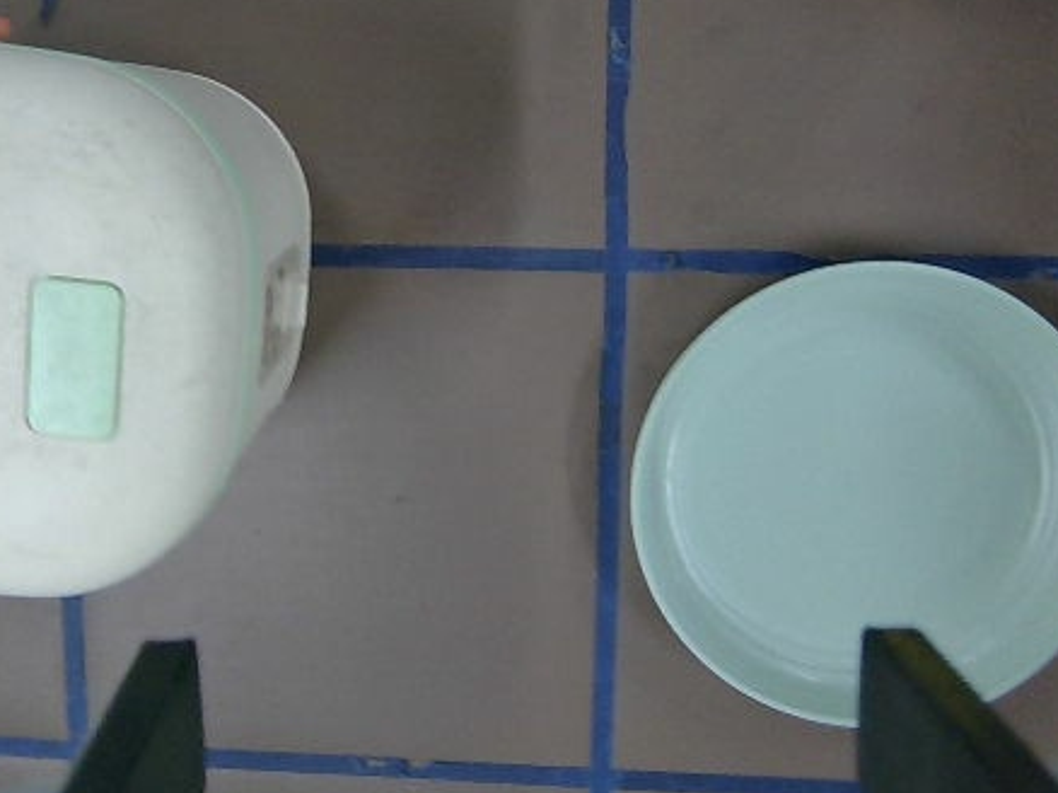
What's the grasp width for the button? That'd be about 2.5 centimetres.
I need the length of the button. Approximately 4.5 centimetres.
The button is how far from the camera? The camera is 30.8 centimetres from the button.
